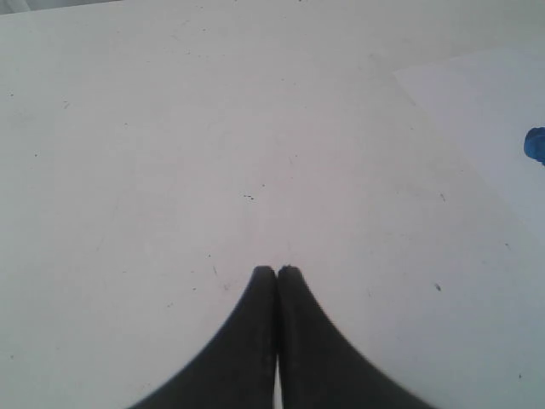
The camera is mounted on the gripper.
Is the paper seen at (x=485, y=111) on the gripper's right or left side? right
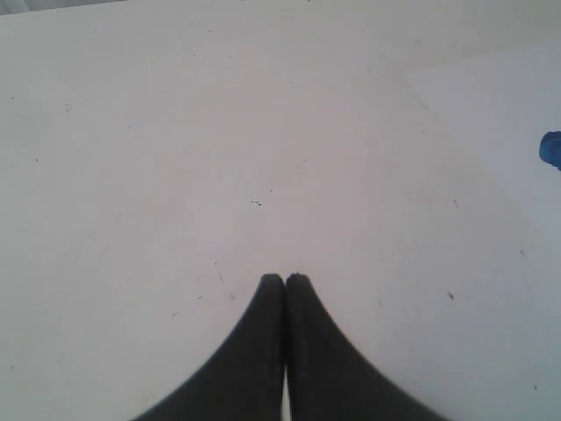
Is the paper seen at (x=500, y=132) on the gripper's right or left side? right
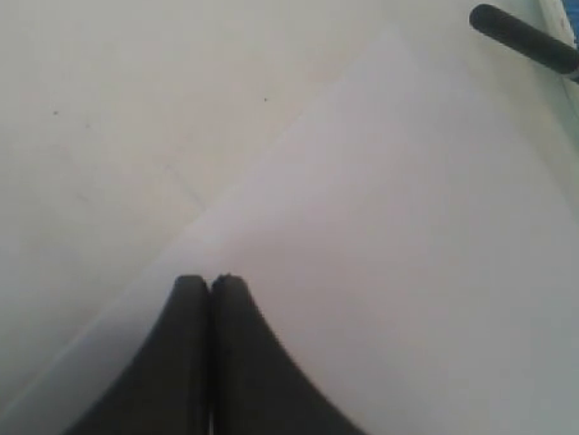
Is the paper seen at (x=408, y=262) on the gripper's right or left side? right
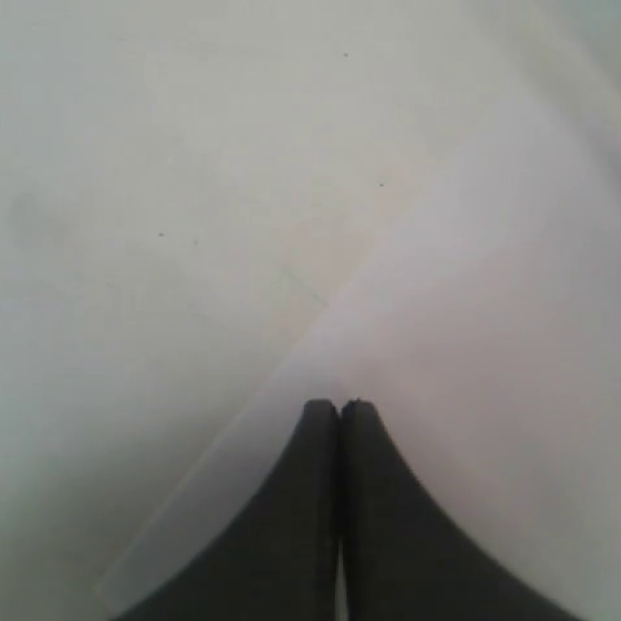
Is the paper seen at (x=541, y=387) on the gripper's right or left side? right
